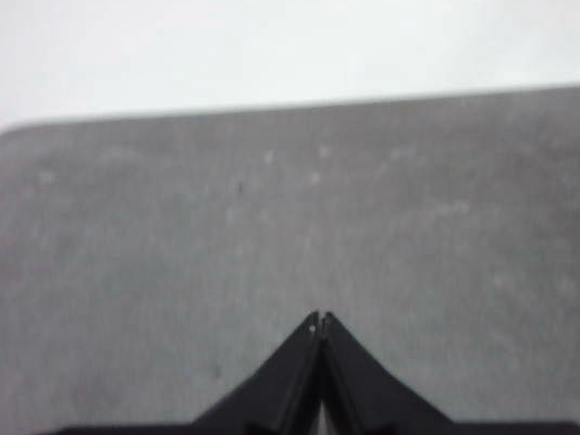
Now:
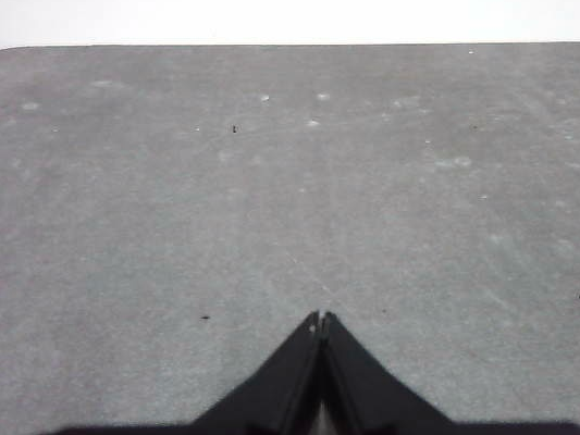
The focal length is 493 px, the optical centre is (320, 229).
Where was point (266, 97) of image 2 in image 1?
[270, 156]
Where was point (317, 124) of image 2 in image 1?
[319, 179]
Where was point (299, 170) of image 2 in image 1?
[304, 223]
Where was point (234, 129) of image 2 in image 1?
[240, 188]
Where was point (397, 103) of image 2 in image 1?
[396, 154]
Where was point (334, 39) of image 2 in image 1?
[333, 98]
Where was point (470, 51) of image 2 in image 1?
[464, 102]
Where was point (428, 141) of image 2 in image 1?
[427, 189]
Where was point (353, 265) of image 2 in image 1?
[359, 313]
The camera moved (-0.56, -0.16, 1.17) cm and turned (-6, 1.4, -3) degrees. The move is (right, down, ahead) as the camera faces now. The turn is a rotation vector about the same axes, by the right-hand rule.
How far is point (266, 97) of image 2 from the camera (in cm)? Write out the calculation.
Same point in image 1: (270, 156)
Lens distortion: small
Corrected for the turn = (270, 156) rotated by (6, -1.4, 3) degrees = (262, 99)
Disparity in x = 262 - 266 = -4 px, too small to triangulate
Depth ≈ 53.1 cm
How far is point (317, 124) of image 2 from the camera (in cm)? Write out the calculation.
Same point in image 1: (319, 179)
Lens distortion: small
Corrected for the turn = (319, 179) rotated by (6, -1.4, 3) degrees = (311, 126)
Disparity in x = 311 - 317 = -6 px, too small to triangulate
Depth ≈ 47.7 cm
